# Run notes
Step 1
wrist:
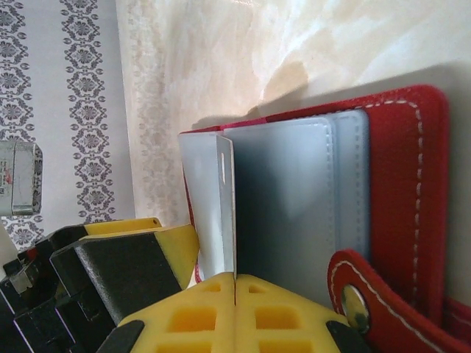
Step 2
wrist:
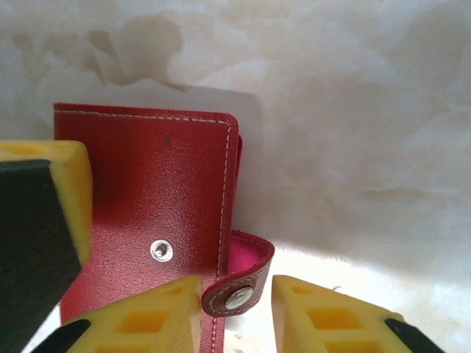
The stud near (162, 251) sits 10.9 cm from the camera.
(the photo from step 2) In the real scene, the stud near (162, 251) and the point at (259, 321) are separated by 5.6 cm, point to point.
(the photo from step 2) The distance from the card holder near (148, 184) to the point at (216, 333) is 7.0 cm.
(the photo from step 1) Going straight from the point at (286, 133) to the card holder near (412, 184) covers 4.1 cm.
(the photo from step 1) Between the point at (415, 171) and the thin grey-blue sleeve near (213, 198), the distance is 9.5 cm.
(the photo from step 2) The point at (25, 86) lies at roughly 12.6 cm from the camera.
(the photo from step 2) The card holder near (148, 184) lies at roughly 10.4 cm from the camera.
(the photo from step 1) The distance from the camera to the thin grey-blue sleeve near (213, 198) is 13.9 cm.
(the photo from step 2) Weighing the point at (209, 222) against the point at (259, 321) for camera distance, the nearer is the point at (209, 222).
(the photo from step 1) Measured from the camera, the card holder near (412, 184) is 5.7 cm away.
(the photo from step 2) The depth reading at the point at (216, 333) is 12.2 cm.
